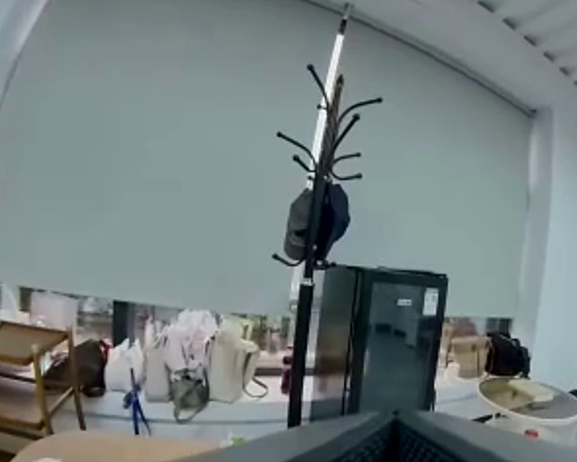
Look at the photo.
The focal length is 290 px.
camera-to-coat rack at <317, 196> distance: 1.0 m.
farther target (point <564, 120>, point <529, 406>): Point <564, 120>.
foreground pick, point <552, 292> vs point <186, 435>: Point <186, 435>.
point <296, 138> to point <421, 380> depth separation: 0.6 m.
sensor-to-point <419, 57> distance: 1.7 m.
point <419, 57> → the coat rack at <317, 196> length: 1.5 m.
